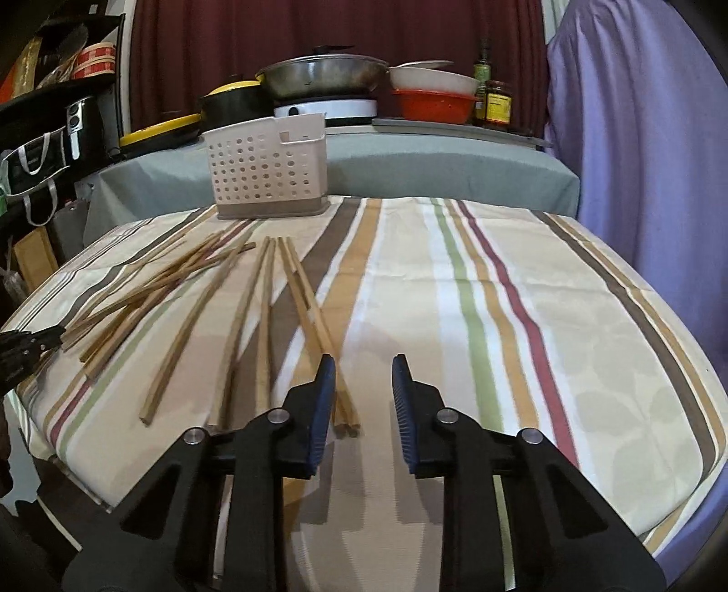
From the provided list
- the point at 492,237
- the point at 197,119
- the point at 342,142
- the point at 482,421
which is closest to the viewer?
the point at 482,421

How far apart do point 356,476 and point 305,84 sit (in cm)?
64.1

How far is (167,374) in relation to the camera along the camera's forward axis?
14.4 cm

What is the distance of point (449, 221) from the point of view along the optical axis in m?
0.346

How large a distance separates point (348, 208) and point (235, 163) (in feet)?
0.600

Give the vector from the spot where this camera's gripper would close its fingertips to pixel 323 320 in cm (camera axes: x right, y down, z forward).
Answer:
(-2.9, -1.8, 6.0)

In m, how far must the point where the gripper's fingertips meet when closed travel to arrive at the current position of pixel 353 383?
0.022

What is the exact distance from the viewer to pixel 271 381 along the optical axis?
14.7 centimetres

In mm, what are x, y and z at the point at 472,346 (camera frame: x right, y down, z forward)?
(68, 33, 164)

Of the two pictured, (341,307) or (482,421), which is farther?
(341,307)

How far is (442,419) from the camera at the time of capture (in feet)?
0.248

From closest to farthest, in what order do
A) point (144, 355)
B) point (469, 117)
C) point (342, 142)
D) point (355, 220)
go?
point (144, 355) → point (355, 220) → point (342, 142) → point (469, 117)

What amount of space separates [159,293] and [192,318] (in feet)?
0.257

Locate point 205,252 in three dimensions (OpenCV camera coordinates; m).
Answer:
(-0.189, -0.048, 0.293)

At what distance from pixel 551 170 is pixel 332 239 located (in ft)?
1.491

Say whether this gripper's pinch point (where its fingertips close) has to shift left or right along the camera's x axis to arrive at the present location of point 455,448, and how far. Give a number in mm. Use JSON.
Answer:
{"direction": "right", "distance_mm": 23}

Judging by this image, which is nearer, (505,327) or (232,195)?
(505,327)

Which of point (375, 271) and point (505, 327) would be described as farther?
point (375, 271)

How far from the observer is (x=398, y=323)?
0.608 feet

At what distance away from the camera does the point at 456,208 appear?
389mm

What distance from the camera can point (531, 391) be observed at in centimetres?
13.1

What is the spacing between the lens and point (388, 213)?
370mm

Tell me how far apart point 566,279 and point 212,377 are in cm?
30.9

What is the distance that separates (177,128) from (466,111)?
2.669ft

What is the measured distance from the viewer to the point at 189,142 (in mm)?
690

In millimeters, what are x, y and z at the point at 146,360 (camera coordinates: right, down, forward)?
(-157, 49, 152)

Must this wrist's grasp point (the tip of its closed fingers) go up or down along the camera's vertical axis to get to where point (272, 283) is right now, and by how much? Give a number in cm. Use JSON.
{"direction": "up", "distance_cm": 4.4}
